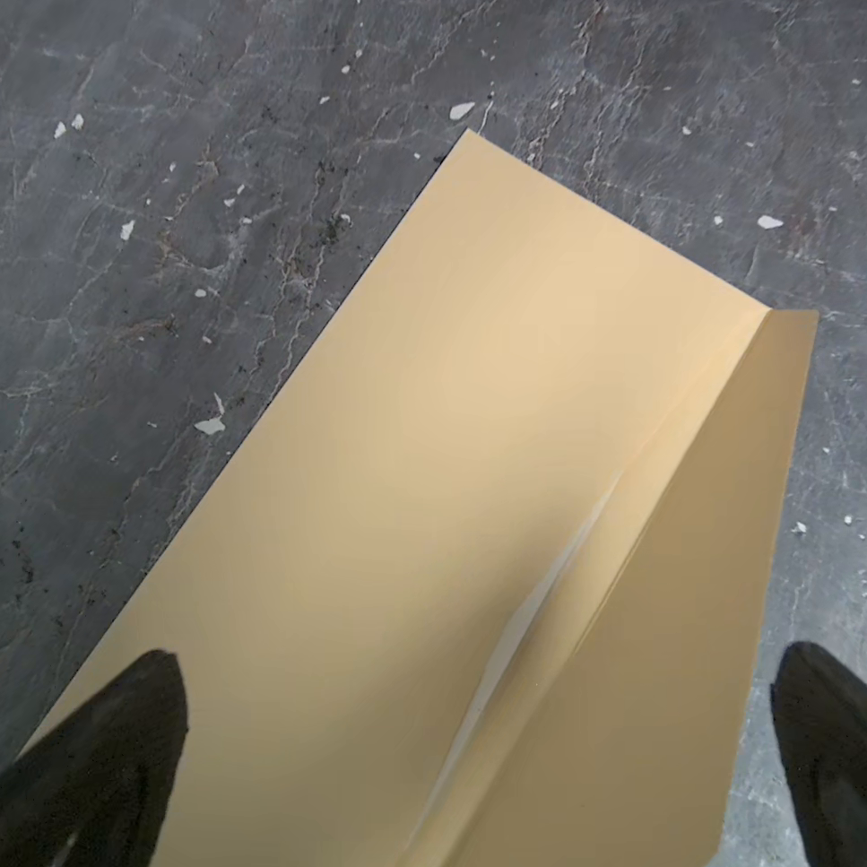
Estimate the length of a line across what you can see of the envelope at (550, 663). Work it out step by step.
Actual span: about 15.5 cm
Edge pixels: (243, 443), (727, 791)
Span in the image = sqrt((727 - 243)^2 + (791 - 443)^2) = 596 px
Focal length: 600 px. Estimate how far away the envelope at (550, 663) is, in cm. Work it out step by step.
Depth = focal length * actual span / span in the image = 600 * 15.5 / 596 = 15.6 cm
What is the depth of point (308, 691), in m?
0.162
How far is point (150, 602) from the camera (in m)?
0.173
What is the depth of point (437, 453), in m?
0.175
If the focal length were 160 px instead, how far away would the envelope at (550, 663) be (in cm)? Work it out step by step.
Depth = focal length * actual span / span in the image = 160 * 15.5 / 596 = 4.2 cm
